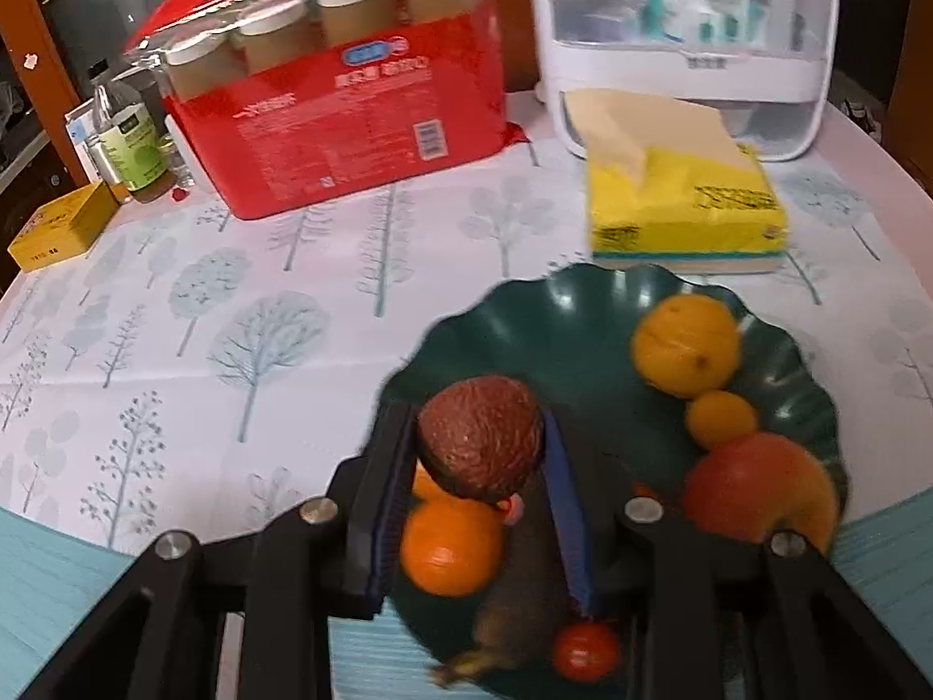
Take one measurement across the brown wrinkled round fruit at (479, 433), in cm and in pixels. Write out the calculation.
True span ≈ 3.0 cm
Endpoints: (479, 376), (479, 501)
Apparent span = 501 − 376 = 125 px
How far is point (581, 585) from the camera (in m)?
0.07
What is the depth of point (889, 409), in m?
0.21
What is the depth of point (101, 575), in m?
0.21
